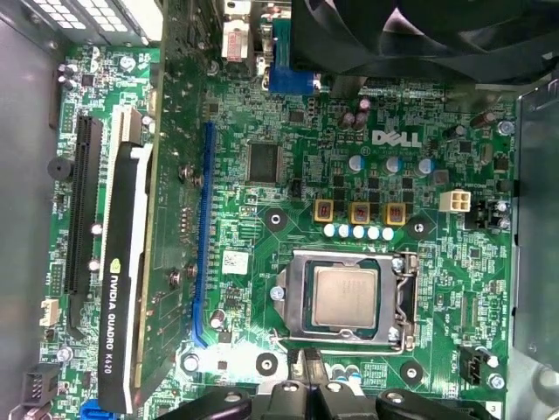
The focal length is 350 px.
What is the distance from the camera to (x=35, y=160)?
0.576ft

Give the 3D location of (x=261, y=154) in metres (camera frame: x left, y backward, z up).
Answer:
(0.010, -0.182, 0.031)

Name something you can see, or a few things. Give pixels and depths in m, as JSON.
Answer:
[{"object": "motherboard", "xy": [261, 219], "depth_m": 0.181}, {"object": "graphics card", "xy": [118, 297], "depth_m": 0.110}]

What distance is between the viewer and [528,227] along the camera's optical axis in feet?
0.59

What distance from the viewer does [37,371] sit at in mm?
168

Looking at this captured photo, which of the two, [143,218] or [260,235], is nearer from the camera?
[143,218]

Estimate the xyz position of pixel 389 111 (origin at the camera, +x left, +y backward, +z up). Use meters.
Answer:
(-0.058, -0.183, 0.054)

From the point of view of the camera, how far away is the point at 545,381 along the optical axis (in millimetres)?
186

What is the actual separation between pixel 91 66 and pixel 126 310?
5.64 inches

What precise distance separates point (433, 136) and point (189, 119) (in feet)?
0.41

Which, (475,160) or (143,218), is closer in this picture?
(143,218)

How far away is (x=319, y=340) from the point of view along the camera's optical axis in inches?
6.85

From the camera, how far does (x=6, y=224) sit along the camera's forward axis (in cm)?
16.5

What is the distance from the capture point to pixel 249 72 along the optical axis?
0.18 metres

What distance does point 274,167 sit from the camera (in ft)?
0.60

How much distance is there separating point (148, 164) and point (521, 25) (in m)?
0.13

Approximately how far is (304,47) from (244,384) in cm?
15.9

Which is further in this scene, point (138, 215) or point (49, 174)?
point (49, 174)
